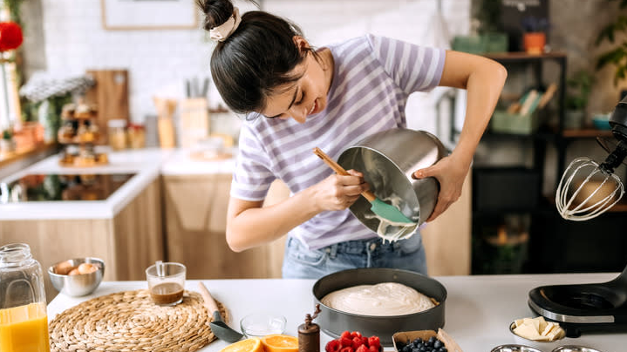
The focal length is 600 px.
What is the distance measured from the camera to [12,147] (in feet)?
10.5

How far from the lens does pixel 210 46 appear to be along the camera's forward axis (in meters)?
3.72

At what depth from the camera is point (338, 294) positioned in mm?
1483

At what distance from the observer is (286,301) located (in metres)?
1.54

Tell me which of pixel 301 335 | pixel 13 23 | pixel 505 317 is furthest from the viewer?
pixel 13 23

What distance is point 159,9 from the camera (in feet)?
12.1

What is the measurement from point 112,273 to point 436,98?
7.11 feet

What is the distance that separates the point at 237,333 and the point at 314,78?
0.61 m

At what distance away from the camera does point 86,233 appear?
7.81 ft

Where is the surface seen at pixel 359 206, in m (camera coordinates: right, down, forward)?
(0.12, 0.08, 1.56)

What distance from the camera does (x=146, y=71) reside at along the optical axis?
377 centimetres

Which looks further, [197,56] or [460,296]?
[197,56]

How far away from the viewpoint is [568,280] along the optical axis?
1649mm

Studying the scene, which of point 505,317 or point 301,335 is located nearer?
point 301,335

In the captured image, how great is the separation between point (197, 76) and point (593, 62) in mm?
2489

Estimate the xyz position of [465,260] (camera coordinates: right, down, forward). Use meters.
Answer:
(0.84, 0.47, 3.35)

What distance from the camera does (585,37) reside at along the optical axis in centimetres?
379

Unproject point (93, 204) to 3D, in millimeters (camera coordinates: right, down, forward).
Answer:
(-881, 114, 2412)

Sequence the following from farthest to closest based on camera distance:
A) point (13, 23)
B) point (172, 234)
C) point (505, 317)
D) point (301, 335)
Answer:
point (172, 234), point (13, 23), point (505, 317), point (301, 335)

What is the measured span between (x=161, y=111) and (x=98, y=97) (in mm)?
400

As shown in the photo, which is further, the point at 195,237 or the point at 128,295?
the point at 195,237

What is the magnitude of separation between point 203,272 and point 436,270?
4.24 feet

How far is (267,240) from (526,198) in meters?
2.42
